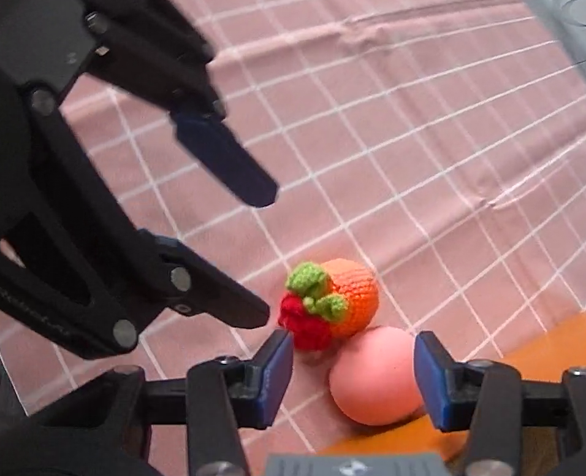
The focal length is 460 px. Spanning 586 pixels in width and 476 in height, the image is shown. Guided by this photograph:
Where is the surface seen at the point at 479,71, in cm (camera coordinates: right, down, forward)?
(16.9, -15.6, 38.1)

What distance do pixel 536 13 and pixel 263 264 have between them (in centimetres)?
143.2

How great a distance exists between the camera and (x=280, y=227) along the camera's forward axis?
28.1 cm

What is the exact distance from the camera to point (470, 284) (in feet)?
0.973

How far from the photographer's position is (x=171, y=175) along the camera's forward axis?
0.277 meters

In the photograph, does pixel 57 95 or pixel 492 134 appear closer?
pixel 57 95

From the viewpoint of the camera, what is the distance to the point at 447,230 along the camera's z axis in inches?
12.09

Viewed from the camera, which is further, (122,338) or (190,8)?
(190,8)

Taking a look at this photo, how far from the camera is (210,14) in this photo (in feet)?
1.087

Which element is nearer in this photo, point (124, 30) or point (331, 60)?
point (124, 30)

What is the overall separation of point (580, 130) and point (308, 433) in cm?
38.8

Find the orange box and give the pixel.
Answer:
(577, 341)

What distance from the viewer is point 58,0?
11.5 centimetres

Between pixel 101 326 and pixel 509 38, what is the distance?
47.5 cm

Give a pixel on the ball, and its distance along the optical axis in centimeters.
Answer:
[372,381], 21.5 centimeters

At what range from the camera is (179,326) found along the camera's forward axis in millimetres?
245

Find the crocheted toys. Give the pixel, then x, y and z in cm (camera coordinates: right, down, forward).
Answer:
[345,304], at (2.6, 3.3, 22.6)

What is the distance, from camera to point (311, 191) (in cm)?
29.5

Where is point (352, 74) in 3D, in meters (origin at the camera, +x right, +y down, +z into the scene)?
(0.044, -0.127, 0.340)

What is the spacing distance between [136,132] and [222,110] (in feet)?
0.407
